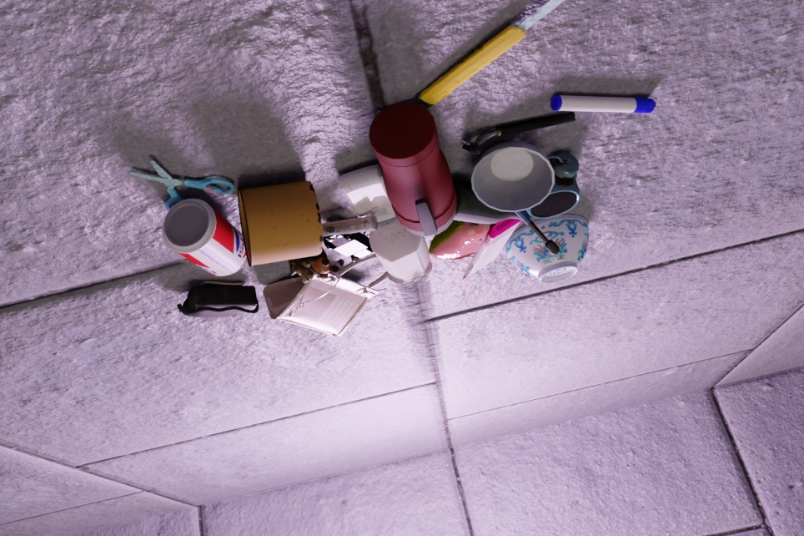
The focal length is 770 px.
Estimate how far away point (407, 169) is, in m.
0.89
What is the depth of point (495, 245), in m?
1.22
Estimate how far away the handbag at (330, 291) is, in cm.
126.5
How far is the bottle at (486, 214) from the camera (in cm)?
109.2
